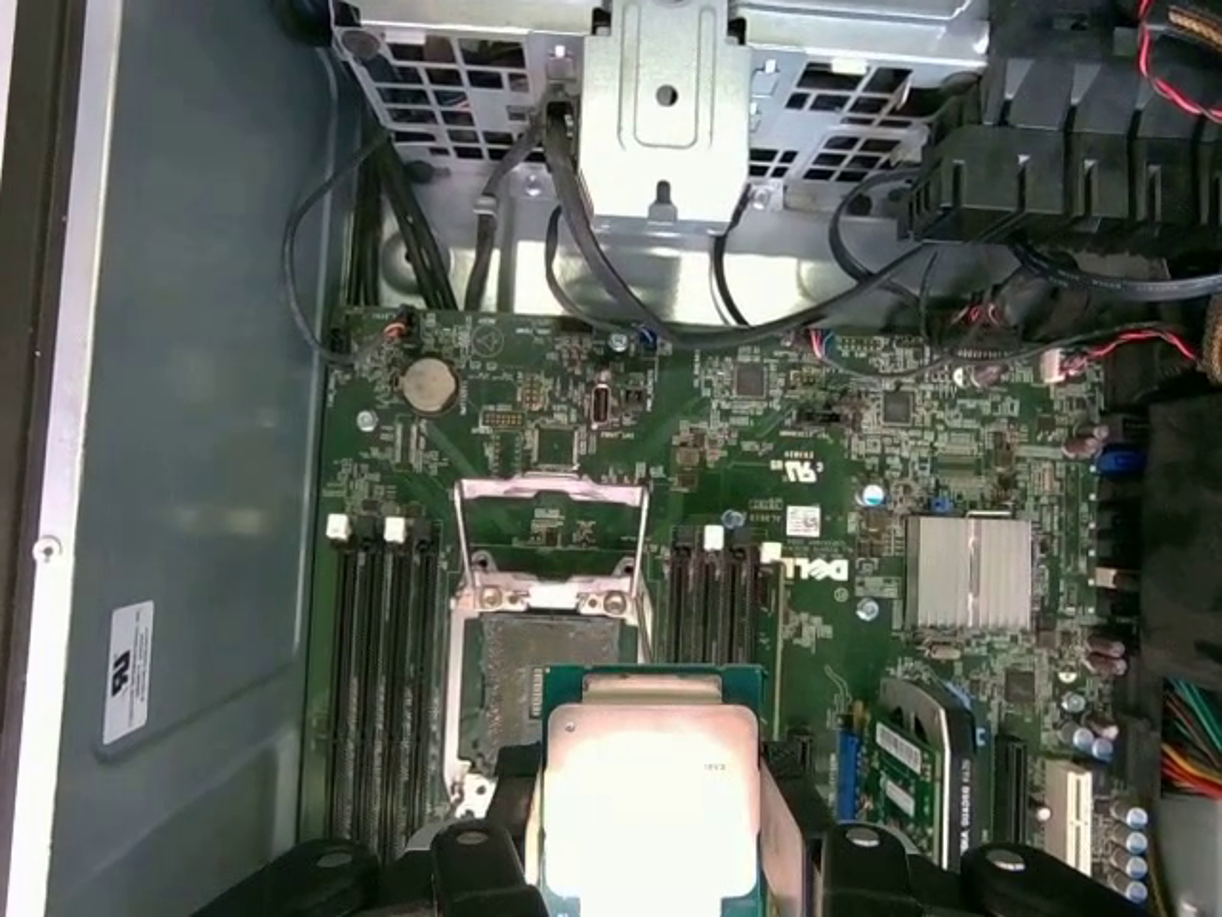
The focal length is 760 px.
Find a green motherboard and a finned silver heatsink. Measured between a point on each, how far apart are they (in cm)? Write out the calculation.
Green motherboard: at (837, 520), depth ≈ 29.2 cm
Finned silver heatsink: at (969, 564), depth ≈ 28.2 cm
Offset across the image ≈ 4.9 cm
Depth offset = 29.2 - 28.2 = 1.0 cm
Distance = sqrt(offset across the image^2 + depth offset^2) = sqrt(4.9^2 + 1.0^2) = 5.0 cm
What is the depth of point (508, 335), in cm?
29.2
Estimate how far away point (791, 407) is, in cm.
29.4
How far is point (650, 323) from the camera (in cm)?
26.1
